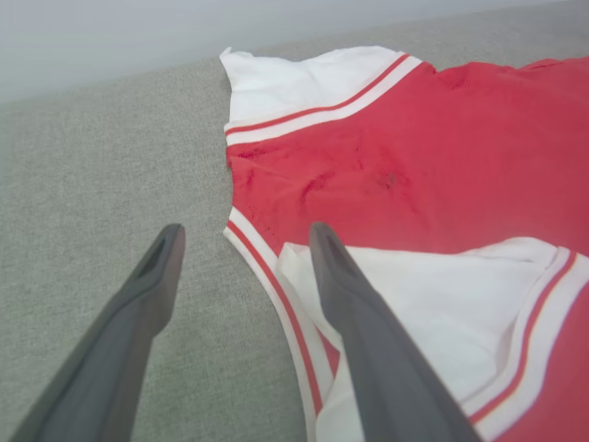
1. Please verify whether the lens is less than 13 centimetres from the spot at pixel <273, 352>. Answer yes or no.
No
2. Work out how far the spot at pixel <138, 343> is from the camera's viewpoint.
6.8 centimetres
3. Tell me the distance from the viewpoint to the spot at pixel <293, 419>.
14.5 centimetres
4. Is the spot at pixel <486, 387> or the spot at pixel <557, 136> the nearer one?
The spot at pixel <486, 387>
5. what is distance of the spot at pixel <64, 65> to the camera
42.8 centimetres
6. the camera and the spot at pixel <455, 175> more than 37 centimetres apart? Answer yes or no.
No
